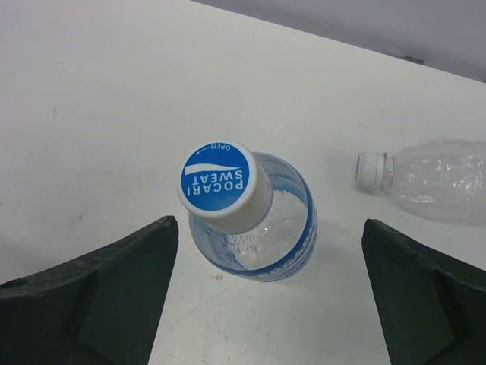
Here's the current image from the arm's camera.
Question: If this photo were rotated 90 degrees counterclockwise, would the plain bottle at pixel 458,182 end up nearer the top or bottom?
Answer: top

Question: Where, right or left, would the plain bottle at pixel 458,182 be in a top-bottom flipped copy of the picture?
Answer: right

